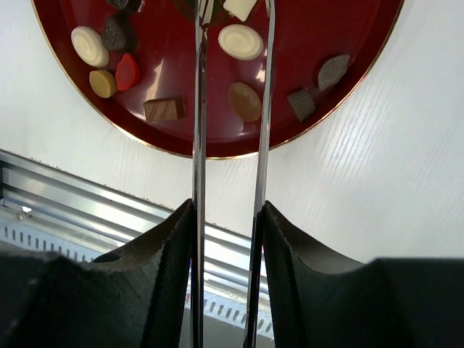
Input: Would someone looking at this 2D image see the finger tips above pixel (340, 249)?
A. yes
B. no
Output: A. yes
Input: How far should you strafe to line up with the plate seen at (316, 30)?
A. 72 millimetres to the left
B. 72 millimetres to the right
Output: B. 72 millimetres to the right
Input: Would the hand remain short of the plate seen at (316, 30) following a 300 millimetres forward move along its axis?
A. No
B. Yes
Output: A. No
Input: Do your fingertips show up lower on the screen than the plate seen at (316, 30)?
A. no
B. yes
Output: B. yes
